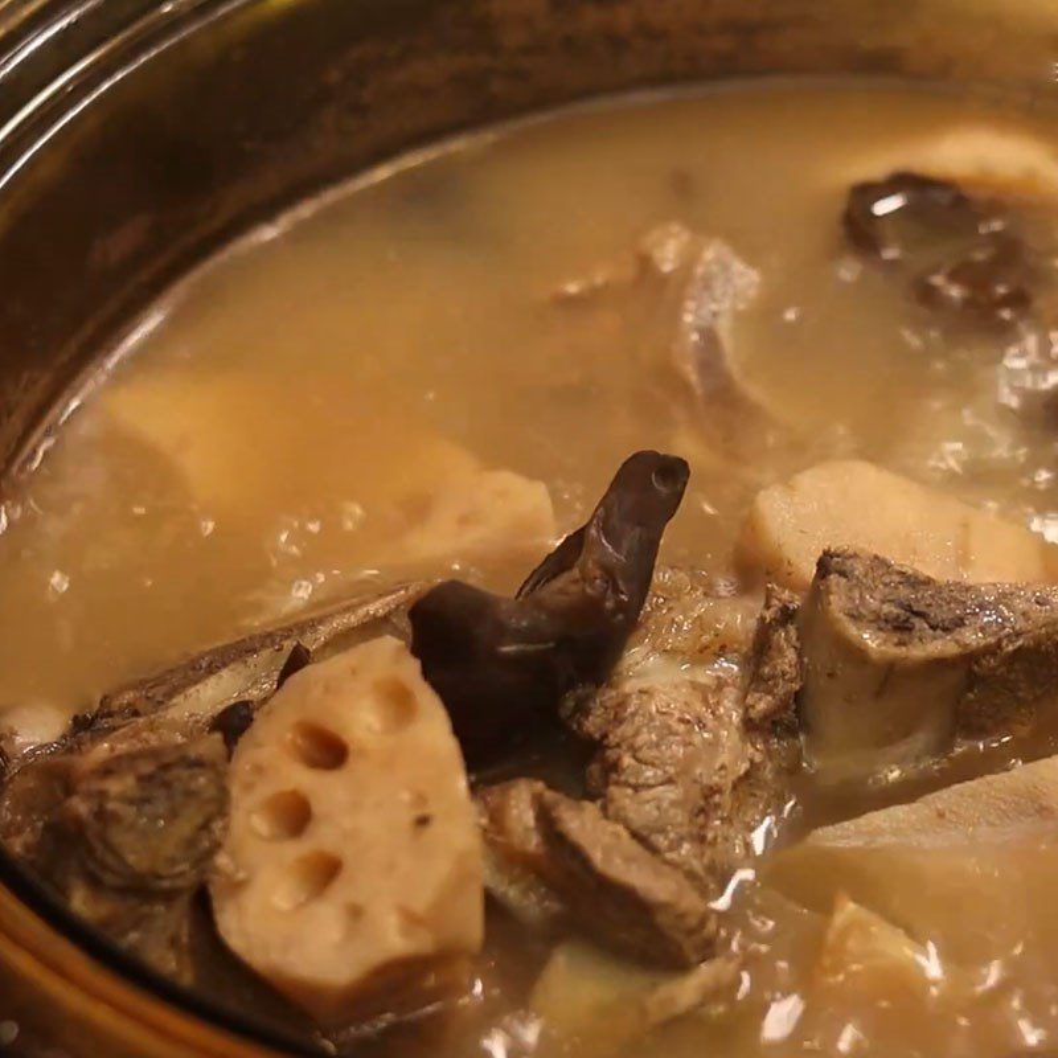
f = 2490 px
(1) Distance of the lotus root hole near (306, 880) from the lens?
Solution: Depth: 34.4 cm.
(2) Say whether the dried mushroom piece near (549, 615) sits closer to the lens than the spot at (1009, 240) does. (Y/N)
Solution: Y.
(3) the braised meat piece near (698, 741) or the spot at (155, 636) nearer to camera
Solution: Closer: the braised meat piece near (698, 741)
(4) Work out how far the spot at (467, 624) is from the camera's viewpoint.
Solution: Close to 36.4 cm.
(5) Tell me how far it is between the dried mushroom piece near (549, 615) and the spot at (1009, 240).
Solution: roughly 15.8 cm
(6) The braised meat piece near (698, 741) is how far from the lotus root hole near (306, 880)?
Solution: Straight line: 6.2 cm.
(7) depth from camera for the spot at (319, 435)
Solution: About 45.8 cm.
